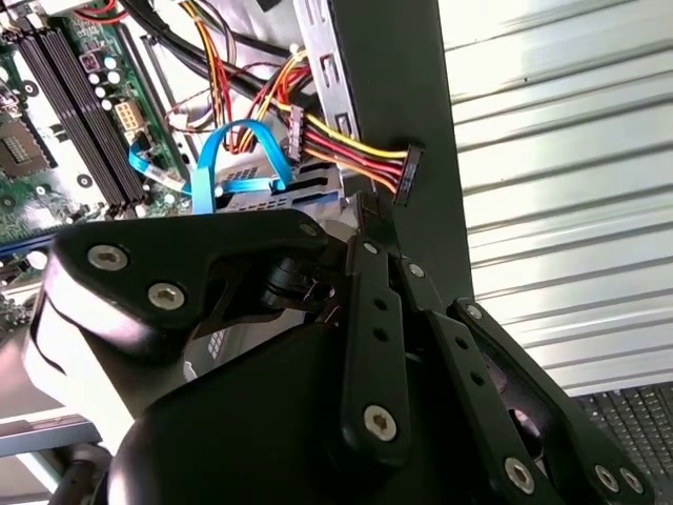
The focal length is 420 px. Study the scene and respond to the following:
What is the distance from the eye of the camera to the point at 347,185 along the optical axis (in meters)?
0.182

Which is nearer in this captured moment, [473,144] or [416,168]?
[416,168]

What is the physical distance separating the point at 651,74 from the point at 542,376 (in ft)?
1.070

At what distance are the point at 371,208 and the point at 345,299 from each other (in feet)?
0.216

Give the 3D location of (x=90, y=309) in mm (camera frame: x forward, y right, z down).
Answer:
(68, -40, 10)

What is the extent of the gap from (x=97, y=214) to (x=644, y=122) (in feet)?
1.514

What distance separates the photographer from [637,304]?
42.5cm

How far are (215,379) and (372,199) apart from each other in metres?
0.108

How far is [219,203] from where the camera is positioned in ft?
0.910

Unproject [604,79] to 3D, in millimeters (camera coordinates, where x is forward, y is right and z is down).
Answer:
(316, 206, -131)

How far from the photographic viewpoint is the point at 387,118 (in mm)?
163

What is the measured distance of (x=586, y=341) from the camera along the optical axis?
0.450m

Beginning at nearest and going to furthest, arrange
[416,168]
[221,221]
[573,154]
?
1. [221,221]
2. [416,168]
3. [573,154]

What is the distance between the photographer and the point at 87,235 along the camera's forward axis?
0.075m

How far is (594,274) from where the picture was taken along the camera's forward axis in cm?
40.8

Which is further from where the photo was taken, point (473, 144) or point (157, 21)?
point (473, 144)

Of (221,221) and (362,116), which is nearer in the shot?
(221,221)

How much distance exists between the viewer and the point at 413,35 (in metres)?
0.146

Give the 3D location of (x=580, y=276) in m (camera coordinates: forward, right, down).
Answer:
(0.410, 0.244, 0.026)

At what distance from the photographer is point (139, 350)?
0.069 metres

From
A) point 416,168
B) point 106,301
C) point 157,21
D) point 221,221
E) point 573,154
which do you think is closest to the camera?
point 106,301

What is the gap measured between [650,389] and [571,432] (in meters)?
0.537

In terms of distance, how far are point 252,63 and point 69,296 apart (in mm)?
280
